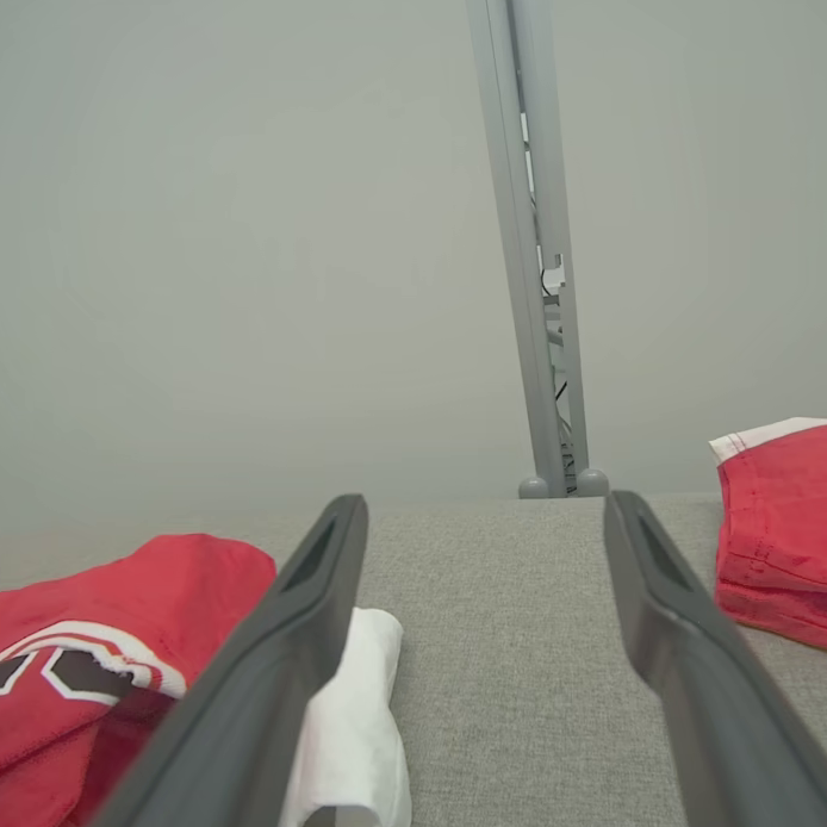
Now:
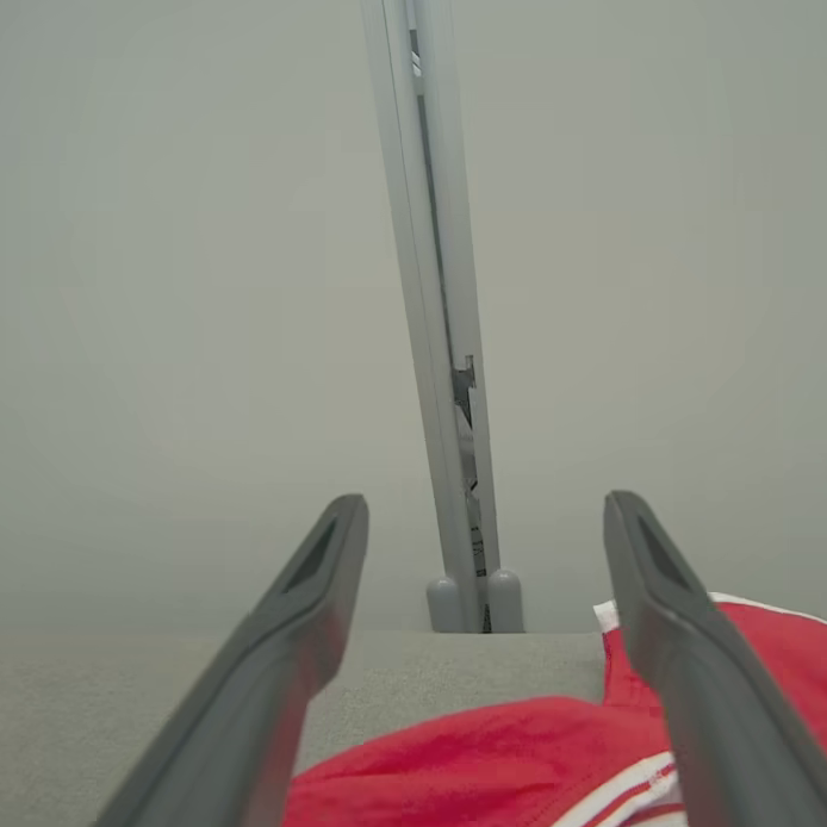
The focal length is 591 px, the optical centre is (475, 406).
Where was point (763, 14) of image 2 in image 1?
out of view
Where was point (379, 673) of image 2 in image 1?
[507, 519]
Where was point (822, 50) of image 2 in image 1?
out of view
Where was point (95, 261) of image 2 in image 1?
[208, 193]
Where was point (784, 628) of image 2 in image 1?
out of view
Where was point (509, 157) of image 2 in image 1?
[594, 61]
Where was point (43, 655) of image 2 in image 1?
[202, 526]
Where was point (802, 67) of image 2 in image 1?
out of view
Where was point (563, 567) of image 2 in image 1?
[649, 466]
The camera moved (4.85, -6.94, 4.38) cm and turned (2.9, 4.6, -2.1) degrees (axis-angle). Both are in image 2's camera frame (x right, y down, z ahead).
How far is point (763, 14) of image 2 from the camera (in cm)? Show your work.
Match in image 1: out of view, so can't triangulate
Depth ≈ 47.0 cm
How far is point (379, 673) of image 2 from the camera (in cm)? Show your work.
Match in image 1: (507, 519)
Lens distortion: small
With the camera's turn undone = (507, 519) rotated by (-2.9, -4.6, 2.1) degrees = (455, 550)
Disparity in y = 550 - 673 = -123 px
Pixels from centre = 550 - 406 = 144 px
Depth = (focal length * move down - pixels from centre * move ahead) / disparity = (591 * (-6.94) - 144 * 4.38) / (-123) = (-4101.54 - 630.72) / (-123) = -4732.26 / (-123) = 38.5 cm
